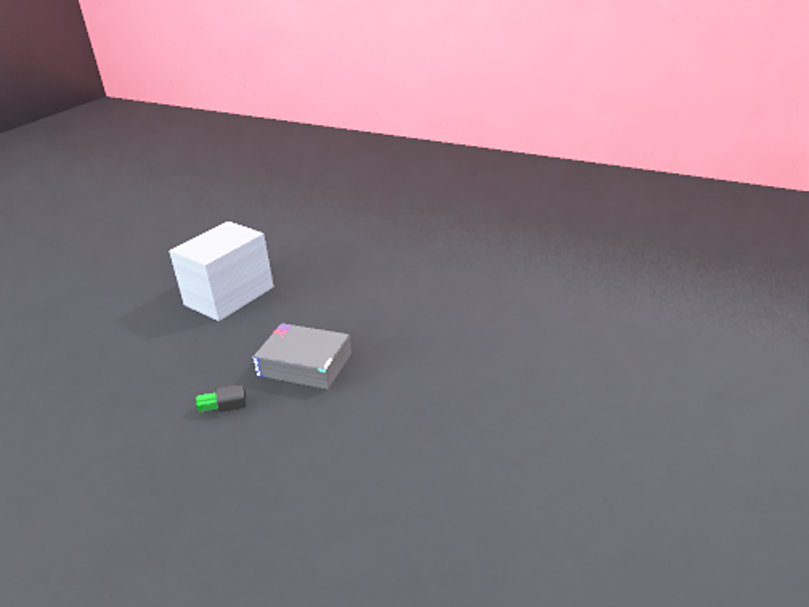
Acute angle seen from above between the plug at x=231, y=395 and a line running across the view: 12 deg
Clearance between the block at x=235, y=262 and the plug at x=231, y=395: 11.4 centimeters
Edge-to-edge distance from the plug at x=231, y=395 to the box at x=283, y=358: 2.4 centimeters
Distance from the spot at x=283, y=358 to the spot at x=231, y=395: 4.9 centimeters
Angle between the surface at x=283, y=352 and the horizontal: 2 deg
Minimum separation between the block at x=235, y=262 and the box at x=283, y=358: 7.6 centimeters
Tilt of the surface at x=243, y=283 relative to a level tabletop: 90 deg
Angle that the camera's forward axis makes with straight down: 57 deg
